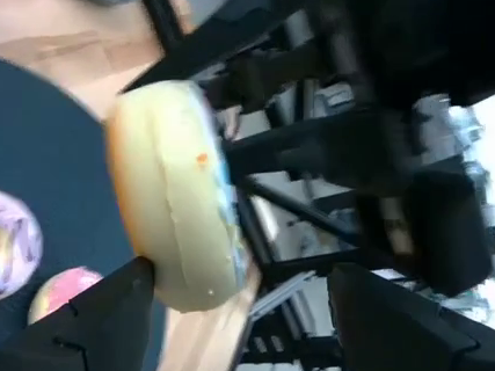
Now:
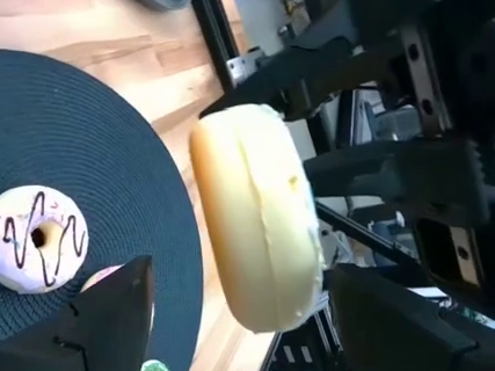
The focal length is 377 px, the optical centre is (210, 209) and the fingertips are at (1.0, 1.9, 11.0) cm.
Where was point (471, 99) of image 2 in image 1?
[389, 68]
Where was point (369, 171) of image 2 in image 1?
[294, 145]
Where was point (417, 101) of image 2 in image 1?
[347, 77]
